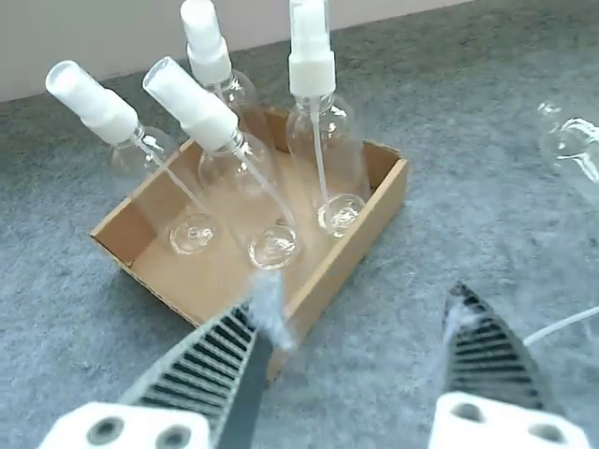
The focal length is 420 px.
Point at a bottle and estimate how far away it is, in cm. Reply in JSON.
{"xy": [323, 139], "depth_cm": 22.6}
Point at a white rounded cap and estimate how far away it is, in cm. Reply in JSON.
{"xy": [103, 111], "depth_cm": 20.6}
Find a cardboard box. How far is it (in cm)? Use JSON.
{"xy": [200, 284], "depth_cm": 28.6}
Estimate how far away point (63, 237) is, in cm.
34.1
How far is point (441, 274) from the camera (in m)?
0.257
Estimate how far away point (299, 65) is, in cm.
19.8
